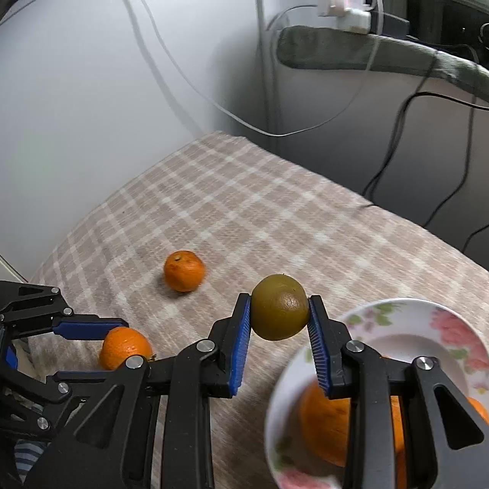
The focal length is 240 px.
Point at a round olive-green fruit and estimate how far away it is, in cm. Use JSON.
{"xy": [280, 312], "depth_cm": 10.4}
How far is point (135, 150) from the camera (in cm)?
32.1
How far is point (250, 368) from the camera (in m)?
0.163
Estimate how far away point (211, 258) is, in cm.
23.2
